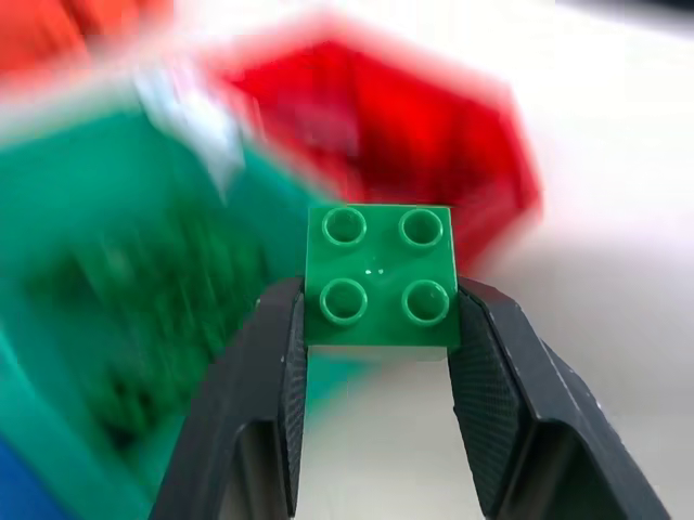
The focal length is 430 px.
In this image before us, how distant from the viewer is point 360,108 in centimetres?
30.2

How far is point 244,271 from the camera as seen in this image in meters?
0.23

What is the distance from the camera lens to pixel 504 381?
62 mm

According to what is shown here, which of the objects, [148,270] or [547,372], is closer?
[547,372]

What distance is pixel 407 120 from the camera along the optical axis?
28.1 centimetres

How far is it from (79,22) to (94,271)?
314 mm

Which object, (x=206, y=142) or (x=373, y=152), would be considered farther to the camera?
(x=373, y=152)

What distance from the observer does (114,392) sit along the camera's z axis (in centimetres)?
17.9

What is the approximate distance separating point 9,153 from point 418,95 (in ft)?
0.72

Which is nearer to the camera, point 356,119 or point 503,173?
point 503,173

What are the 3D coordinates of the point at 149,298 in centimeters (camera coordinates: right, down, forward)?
(-10.0, 1.9, 21.5)

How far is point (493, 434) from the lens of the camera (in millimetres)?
65

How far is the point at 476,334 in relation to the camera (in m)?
0.07

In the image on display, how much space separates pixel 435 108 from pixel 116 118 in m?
0.18

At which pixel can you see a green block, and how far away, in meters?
(380, 276), 0.090 meters

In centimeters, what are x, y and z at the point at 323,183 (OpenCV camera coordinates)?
(-1.0, -3.4, 18.6)

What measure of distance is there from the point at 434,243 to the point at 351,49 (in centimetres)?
25.0

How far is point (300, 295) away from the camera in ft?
0.28
